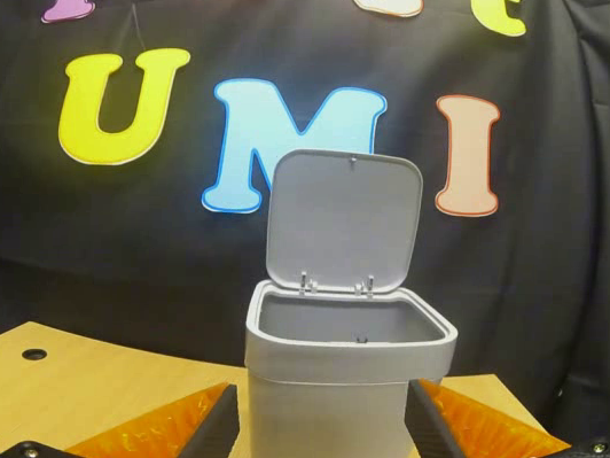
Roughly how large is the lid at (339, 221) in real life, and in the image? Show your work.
True size: about 19.6 cm
Opposite edges: (268, 215), (416, 228)
Apparent size = sqrt((416 - 268)^2 + (228 - 215)^2) = 149 px
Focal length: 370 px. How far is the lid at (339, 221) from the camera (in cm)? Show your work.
Depth = focal length * true size / apparent size = 370 * 19.6 / 149 = 48.7 cm
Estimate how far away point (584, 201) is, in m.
0.74
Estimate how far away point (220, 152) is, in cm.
66.5
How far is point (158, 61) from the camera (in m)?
0.63
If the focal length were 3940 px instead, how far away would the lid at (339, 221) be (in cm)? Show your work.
Depth = focal length * true size / apparent size = 3940 * 19.6 / 149 = 518.3 cm
